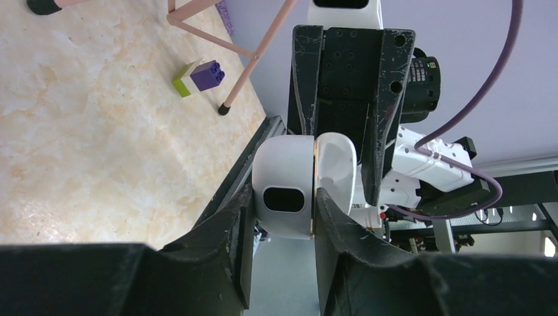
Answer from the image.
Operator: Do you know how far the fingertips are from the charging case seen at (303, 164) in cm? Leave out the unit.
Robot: 3.1
